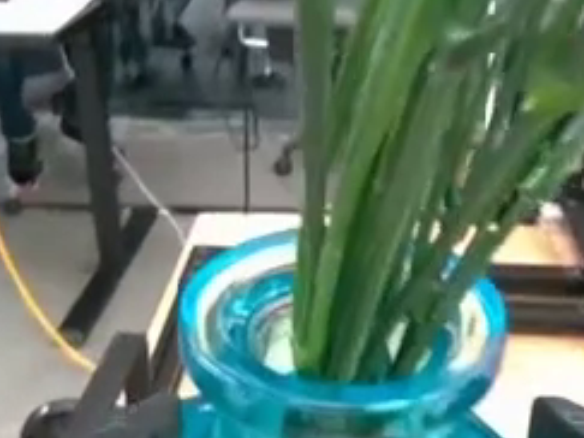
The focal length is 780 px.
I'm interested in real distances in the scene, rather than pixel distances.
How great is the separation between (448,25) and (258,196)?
109.59 inches

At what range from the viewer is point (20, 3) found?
1889mm

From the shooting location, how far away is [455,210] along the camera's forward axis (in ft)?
0.32

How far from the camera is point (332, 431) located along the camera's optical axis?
0.10m

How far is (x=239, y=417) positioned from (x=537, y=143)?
5.1 centimetres

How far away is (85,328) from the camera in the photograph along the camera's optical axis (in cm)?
206.4

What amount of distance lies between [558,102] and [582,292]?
0.56 m

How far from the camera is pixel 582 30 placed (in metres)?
0.09

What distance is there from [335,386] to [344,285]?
0.044 ft

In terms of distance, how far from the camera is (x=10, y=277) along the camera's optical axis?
90.46 inches

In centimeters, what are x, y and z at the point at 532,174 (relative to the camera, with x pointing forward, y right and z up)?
(9.5, 2.9, 0.5)

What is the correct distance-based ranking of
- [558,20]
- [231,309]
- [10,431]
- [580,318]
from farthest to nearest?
[10,431] > [580,318] > [231,309] > [558,20]

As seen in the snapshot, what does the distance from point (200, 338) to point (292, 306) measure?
16 mm

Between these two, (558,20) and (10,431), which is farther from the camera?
(10,431)

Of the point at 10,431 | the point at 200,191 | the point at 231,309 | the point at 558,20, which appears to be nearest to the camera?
the point at 558,20

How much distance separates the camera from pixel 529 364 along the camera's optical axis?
0.54 meters

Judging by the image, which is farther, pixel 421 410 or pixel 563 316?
pixel 563 316

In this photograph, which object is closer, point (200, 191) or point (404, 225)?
point (404, 225)

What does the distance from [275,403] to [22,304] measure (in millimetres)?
2213

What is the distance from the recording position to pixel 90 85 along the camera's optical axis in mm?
1974

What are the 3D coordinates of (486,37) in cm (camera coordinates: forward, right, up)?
(8.6, 2.1, 1.9)

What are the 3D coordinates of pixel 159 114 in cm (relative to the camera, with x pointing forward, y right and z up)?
(358.5, -60.3, 46.7)

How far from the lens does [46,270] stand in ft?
7.61
